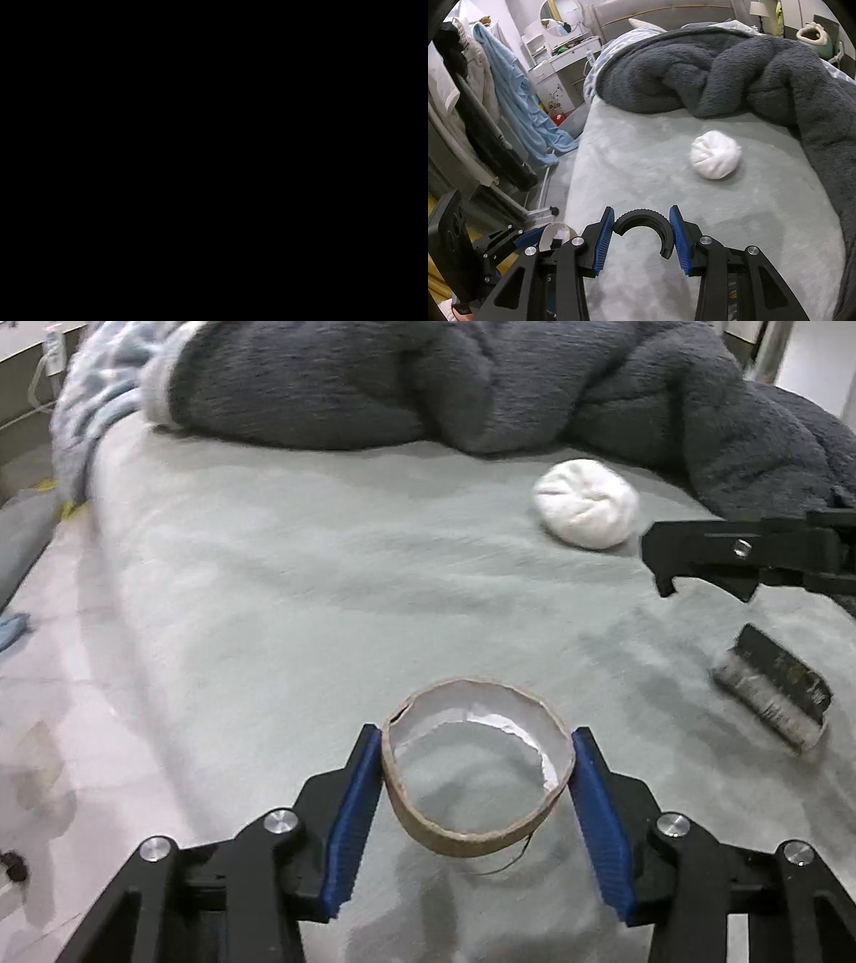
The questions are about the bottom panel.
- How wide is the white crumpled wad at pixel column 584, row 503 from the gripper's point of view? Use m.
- 0.070 meters or so.
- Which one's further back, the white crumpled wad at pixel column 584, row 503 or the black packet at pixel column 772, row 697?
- That would be the white crumpled wad.
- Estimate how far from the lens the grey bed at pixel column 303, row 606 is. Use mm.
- 217 millimeters, roughly.
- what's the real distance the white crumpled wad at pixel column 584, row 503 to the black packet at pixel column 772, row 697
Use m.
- Best guess: 0.161 meters.
